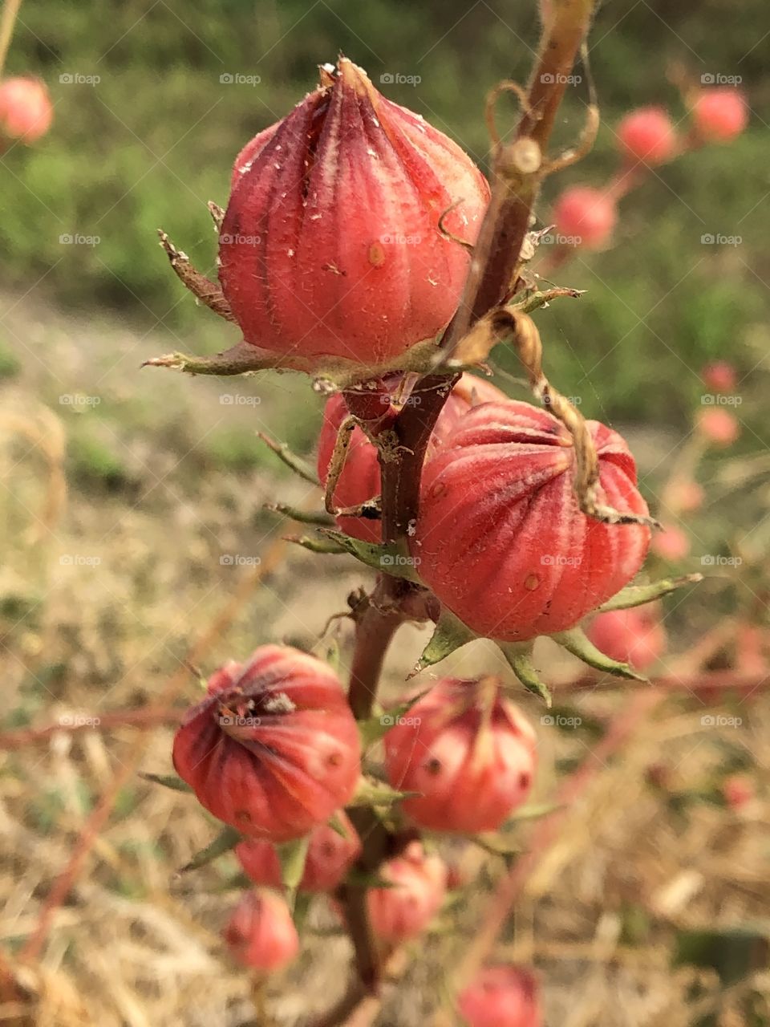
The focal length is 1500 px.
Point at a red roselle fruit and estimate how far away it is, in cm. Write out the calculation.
Position in the image: (349, 228)
Endpoints: (306, 358), (389, 102)
Size in pixels = √((389 - 306)² + (358 - 102)²) = 269 px
Real size ≈ 3.1 cm
Depth = focal length · real size / size in pixels = 1500 · 3.1 / 269 = 17.3 cm
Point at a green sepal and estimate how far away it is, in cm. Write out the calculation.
Position in the image: (647, 593)
Endpoints: (598, 608), (703, 575)
Size in pixels = √((703 - 598)² + (608 - 575)²) = 110 px
Real size ≈ 1.4 cm
Depth = focal length · real size / size in pixels = 1500 · 1.4 / 110 = 19.1 cm
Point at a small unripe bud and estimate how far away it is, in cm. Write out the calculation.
Position in the image: (270, 745)
Endpoints: (253, 836), (289, 647)
Size in pixels = √((289 - 253)² + (836 - 647)²) = 192 px
Real size ≈ 2.7 cm
Depth = focal length · real size / size in pixels = 1500 · 2.7 / 192 = 21.1 cm
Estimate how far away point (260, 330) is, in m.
0.174
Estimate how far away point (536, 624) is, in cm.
18.7
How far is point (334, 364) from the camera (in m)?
0.176
